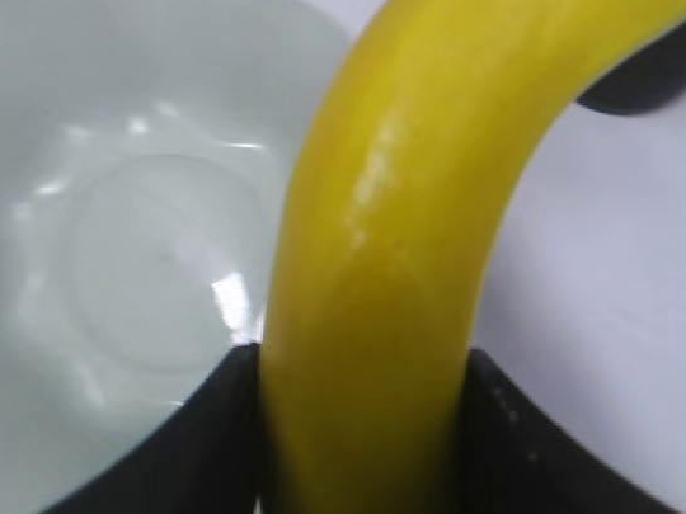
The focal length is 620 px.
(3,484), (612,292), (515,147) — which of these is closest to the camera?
(515,147)

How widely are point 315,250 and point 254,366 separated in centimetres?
2.8

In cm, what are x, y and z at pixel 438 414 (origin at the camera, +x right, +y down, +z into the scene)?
(1.5, 2.5, 9.9)

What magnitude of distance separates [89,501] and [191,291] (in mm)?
188

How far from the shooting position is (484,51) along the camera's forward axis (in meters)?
0.085

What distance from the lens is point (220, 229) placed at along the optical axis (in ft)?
0.837

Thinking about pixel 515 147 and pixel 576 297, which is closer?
pixel 515 147

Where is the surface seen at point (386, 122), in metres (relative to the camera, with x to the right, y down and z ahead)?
(0.006, -0.019, 0.087)

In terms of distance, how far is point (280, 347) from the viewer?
99 millimetres

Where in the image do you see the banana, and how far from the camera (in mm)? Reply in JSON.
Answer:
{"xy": [421, 198], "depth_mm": 88}

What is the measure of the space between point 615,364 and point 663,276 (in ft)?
0.134

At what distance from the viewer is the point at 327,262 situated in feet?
0.300

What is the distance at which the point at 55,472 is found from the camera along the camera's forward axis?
0.242 metres

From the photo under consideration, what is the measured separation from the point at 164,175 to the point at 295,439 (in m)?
0.179

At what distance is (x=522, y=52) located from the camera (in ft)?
0.282

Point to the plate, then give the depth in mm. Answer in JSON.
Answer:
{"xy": [113, 250], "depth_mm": 252}

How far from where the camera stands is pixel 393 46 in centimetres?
8.9

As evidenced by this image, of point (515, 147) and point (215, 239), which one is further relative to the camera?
point (215, 239)

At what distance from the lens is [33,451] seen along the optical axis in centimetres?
23.9
